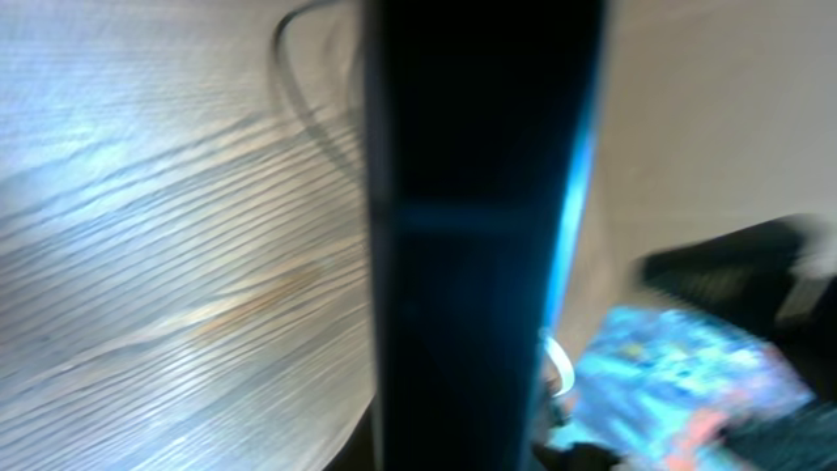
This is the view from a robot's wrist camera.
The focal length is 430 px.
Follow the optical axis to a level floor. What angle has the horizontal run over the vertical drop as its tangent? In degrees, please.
48
